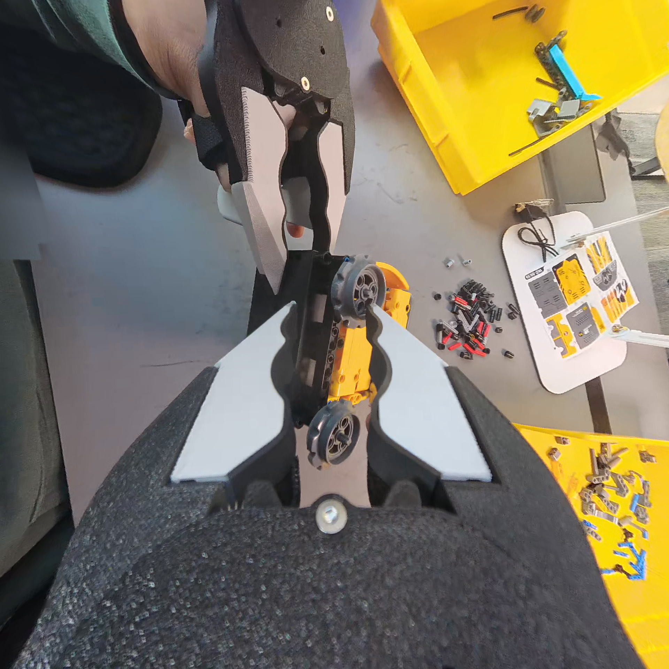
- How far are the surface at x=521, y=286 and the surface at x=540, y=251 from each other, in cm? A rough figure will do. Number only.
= 6
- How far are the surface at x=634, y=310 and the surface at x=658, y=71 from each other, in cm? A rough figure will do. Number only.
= 29
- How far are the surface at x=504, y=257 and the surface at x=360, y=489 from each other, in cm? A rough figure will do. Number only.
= 33
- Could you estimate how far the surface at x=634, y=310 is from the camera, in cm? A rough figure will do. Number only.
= 42
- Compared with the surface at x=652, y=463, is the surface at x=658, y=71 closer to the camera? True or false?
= True.
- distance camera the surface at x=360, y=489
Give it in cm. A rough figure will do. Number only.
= 29
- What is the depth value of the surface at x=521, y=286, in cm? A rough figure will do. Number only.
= 36
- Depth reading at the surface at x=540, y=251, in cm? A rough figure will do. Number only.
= 37
